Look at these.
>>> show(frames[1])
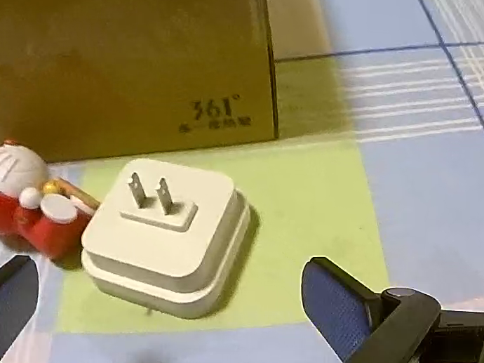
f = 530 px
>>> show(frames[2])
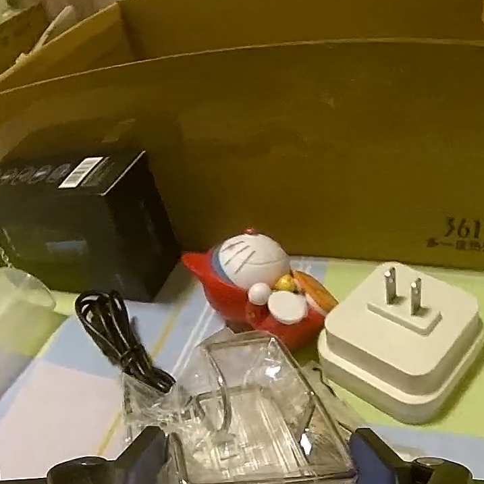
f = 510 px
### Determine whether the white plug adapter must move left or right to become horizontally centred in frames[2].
Left

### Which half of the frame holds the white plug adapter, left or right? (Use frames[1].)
Left

